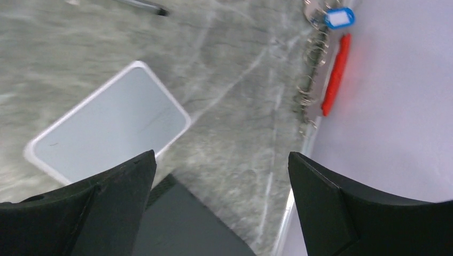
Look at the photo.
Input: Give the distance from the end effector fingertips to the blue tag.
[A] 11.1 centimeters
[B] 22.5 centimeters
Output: [B] 22.5 centimeters
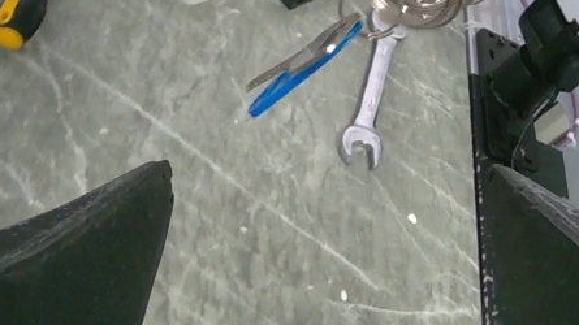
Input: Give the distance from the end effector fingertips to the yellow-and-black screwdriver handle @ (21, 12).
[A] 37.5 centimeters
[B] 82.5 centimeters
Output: [A] 37.5 centimeters
